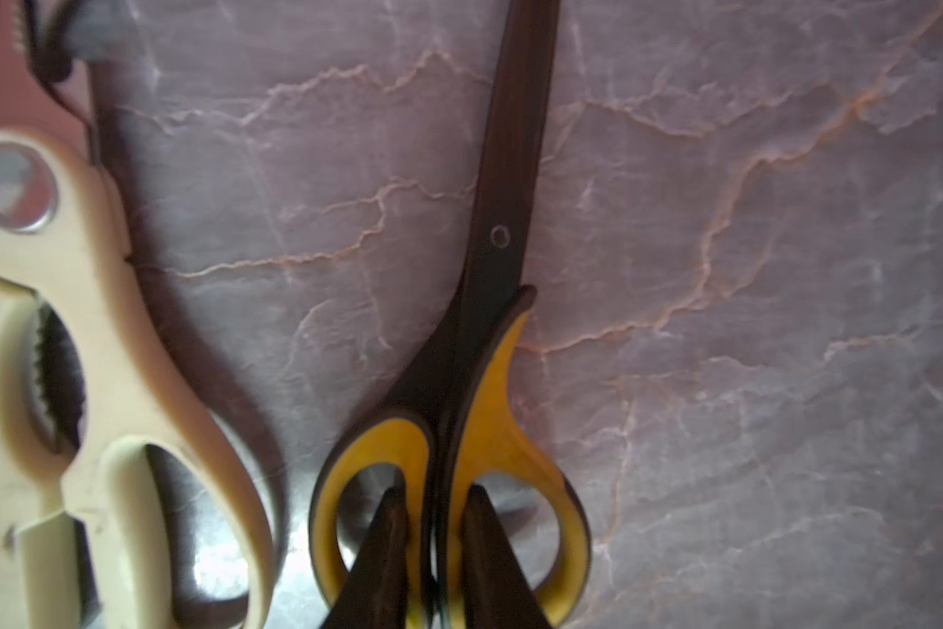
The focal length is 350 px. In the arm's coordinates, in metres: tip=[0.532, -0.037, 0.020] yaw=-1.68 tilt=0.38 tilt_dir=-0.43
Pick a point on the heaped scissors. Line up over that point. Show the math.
Heaped scissors: at (37, 226)
Spot straight below the gripper: (434, 512)
Error right in the image ≈ -0.084 m
Error up in the image ≈ 0.067 m
Image right, in the arm's axes = (cos(yaw), sin(yaw)) = (cos(-1.68), sin(-1.68)) = (-0.109, -0.994)
Image up, in the arm's axes = (-sin(yaw), cos(yaw)) = (0.994, -0.109)
Move = error right × image right + error up × image up = -0.084 × (-0.109, -0.994) + 0.067 × (0.994, -0.109) = (0.076, 0.076) m
New position = tip + move = (0.532, -0.037) + (0.076, 0.076) = (0.608, 0.039) m
Length of the move = √(0.076² + 0.076²) = 0.107 m
Lined up before moving (within 0.02 m)? 0.107 ≥ 0.02, so no
